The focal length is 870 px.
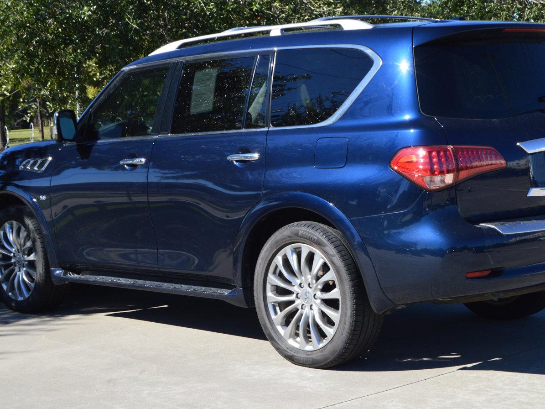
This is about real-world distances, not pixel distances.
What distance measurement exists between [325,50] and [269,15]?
6691mm

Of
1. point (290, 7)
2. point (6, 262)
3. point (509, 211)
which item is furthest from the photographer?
point (290, 7)

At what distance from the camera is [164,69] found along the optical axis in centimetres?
625

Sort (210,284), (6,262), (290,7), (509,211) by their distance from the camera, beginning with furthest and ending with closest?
(290,7) > (6,262) > (210,284) > (509,211)

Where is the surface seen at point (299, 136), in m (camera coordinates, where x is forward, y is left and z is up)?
(5.12, -0.16, 0.40)

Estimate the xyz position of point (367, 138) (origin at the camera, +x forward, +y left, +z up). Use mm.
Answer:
(4759, -524, 362)

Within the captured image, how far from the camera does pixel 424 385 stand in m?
4.71

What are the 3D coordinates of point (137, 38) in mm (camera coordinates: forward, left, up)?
(11298, 1745, 2151)

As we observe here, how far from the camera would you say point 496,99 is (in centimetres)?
483

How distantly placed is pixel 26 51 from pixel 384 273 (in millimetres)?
7923

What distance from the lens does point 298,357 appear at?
5189 mm

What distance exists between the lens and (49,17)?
1096 cm

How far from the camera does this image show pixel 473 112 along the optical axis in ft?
15.5

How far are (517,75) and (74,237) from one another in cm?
353

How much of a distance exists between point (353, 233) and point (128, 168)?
6.68ft

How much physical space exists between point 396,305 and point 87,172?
284cm

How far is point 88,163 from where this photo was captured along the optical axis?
6553mm

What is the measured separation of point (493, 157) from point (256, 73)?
1.72 meters

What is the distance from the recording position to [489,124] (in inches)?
185

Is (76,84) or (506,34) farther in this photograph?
(76,84)

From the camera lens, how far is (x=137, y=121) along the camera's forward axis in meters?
6.33

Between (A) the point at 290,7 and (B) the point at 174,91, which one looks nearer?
(B) the point at 174,91

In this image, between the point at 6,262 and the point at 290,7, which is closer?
the point at 6,262
